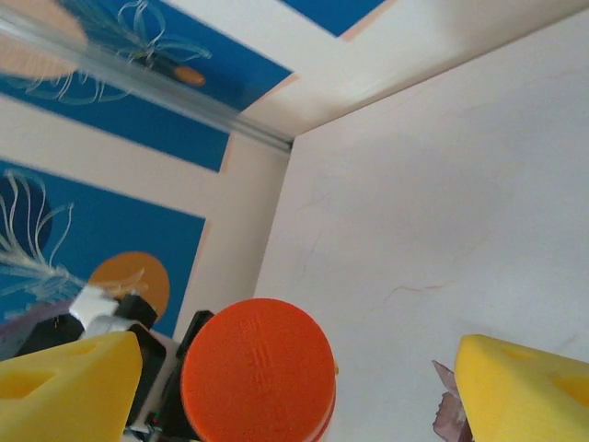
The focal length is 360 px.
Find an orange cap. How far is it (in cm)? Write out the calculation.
Location: (259, 381)
Opposite edges: (182, 370), (334, 370)
Size in pixels = 334 - 182 = 152 px
Actual size ≈ 4.7 cm
Depth = focal length × actual size / size in pixels = 360 × 4.7 / 152 = 11.1 cm
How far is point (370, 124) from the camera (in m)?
0.593
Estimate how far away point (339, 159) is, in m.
0.645
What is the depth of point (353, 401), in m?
0.446
